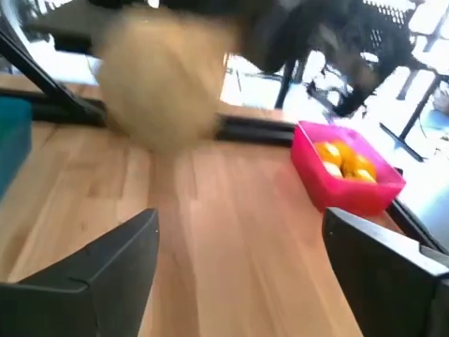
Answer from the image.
The off-center distance of the pink bin at (363, 197) from the gripper centerline is 19.6 centimetres right.
